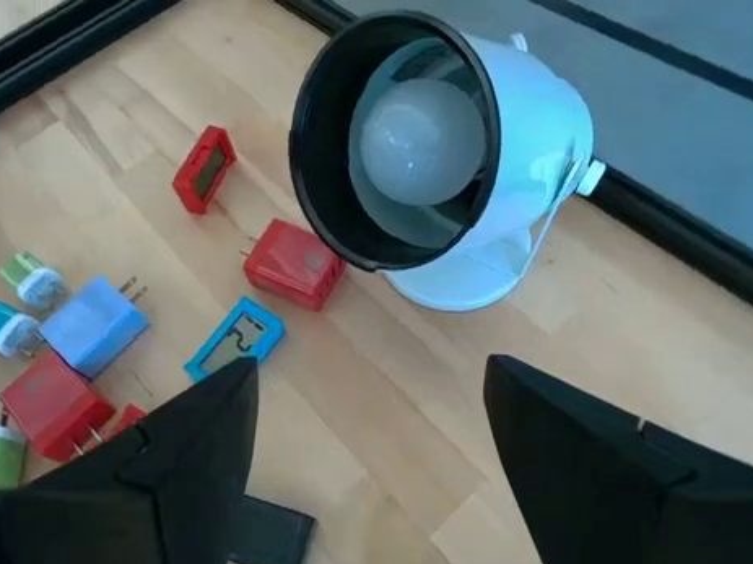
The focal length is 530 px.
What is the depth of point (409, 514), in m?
0.296
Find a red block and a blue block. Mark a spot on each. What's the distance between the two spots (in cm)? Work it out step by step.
Red block: pixel (57, 408), depth ≈ 32.7 cm
Blue block: pixel (96, 324), depth ≈ 35.3 cm
Gap in the image plane ≈ 5.3 cm
Depth gap = 35.3 - 32.7 = 2.6 cm
Total distance = √(gap in the image plane² + depth gap²) = √(5.3² + 2.6²) = 5.9 cm
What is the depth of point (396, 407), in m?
0.326
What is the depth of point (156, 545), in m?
0.059
